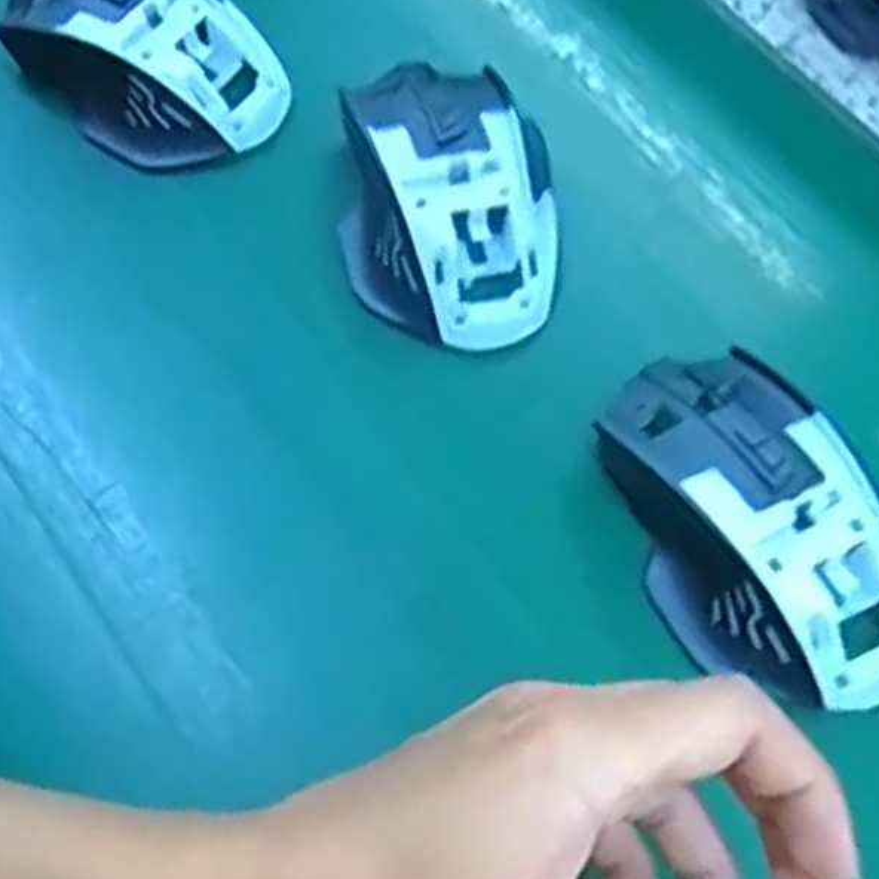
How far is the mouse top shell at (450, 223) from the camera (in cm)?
40.4
